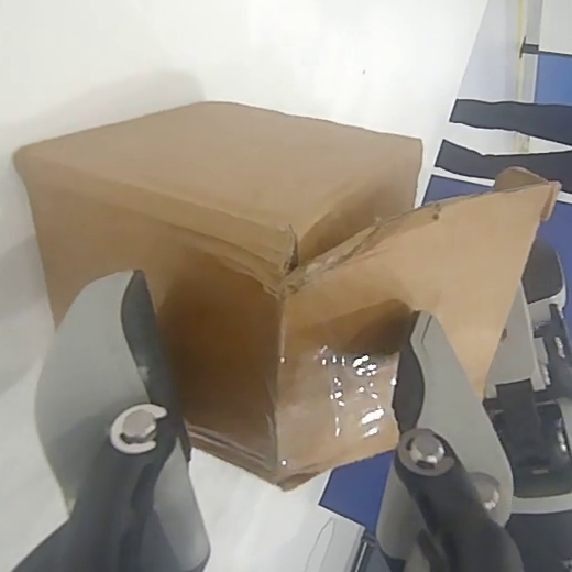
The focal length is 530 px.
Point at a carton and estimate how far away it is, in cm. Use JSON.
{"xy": [232, 221], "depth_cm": 10.6}
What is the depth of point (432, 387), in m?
0.110
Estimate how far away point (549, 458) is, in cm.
19.4
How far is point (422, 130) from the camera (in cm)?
44.6
